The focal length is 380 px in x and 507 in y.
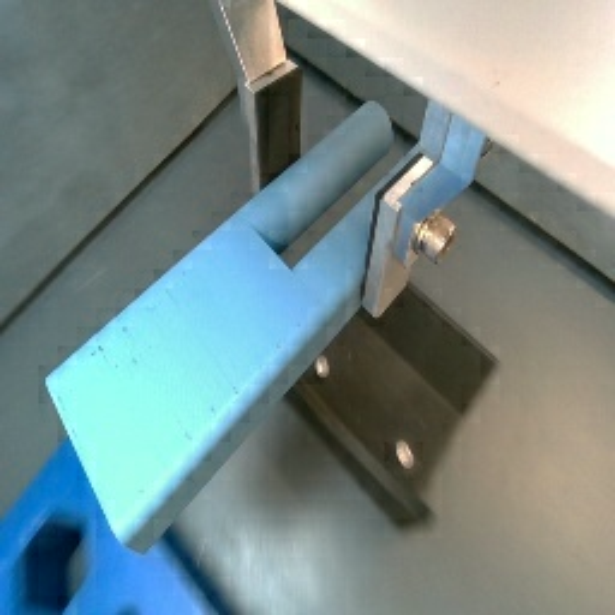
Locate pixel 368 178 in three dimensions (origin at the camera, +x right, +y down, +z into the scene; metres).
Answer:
(0.065, -0.094, 0.359)

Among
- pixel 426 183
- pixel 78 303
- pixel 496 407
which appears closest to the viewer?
pixel 426 183

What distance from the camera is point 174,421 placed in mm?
113

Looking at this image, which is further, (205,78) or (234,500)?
(205,78)

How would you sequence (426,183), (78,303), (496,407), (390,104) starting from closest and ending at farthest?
(426,183) < (496,407) < (78,303) < (390,104)

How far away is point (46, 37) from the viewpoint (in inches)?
12.39

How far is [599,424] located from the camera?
0.271 meters

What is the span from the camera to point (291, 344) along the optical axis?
0.128 metres

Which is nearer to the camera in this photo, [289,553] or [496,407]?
[289,553]

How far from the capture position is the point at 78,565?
0.253 m

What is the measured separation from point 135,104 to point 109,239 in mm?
99

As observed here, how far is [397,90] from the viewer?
364 mm

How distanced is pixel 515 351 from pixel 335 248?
218mm

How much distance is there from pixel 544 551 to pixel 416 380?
115mm

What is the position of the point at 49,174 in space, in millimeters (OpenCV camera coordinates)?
(-221, -89, 327)

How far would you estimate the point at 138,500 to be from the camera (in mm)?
103

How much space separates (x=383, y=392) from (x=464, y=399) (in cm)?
5.8

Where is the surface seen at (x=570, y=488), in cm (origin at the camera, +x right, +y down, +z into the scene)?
(18.7, 9.3, 25.8)

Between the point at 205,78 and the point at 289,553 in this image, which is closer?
the point at 289,553

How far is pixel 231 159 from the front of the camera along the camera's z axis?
0.379 metres

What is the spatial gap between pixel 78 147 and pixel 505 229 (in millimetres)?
386

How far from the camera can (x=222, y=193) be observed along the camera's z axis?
365 millimetres

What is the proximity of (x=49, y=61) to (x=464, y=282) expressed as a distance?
0.380 m
